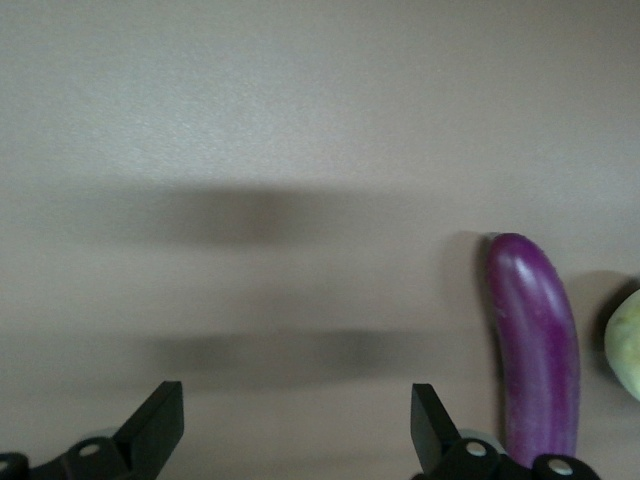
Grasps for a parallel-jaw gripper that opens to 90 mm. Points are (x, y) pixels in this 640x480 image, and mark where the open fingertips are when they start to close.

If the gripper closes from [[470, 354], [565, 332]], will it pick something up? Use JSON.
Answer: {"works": true}

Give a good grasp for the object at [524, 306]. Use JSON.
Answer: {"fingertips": [[460, 368], [576, 320]]}

